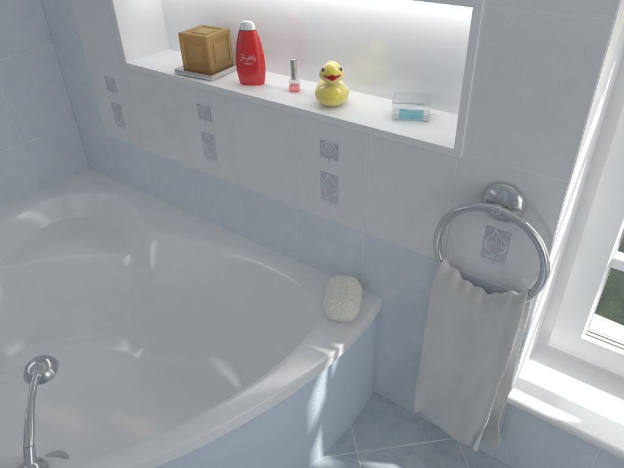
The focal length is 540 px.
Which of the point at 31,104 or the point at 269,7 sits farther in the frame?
the point at 31,104

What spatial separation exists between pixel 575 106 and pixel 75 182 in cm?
202

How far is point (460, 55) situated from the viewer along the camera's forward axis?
137cm

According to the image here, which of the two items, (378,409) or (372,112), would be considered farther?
(378,409)

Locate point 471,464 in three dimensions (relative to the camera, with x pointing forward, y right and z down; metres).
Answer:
(1.70, 0.50, 0.73)

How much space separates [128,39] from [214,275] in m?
0.88

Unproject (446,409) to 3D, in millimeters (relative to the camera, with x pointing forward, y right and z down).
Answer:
(1639, 408, 532)

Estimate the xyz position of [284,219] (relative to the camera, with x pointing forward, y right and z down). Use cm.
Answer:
(179, -9, -5)

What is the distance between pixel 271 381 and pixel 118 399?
0.78 meters

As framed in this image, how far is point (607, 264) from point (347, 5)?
979 millimetres

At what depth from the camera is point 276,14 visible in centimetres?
166

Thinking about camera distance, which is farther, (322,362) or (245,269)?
(245,269)

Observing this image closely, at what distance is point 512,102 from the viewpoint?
1.15 metres

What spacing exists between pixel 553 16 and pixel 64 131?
1.99 meters

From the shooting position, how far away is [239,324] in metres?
1.96

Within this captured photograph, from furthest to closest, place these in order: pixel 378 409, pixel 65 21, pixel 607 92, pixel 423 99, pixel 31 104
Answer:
pixel 31 104
pixel 65 21
pixel 378 409
pixel 423 99
pixel 607 92

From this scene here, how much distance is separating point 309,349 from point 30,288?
1.20m

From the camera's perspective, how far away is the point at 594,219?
1.35 meters

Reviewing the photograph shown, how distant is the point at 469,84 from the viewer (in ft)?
3.88

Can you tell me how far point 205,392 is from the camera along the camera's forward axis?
76.2 inches

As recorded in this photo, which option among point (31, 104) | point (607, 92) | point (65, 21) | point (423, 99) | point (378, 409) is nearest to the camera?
point (607, 92)

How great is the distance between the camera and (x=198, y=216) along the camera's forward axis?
2.10 m

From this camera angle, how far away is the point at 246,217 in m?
1.92
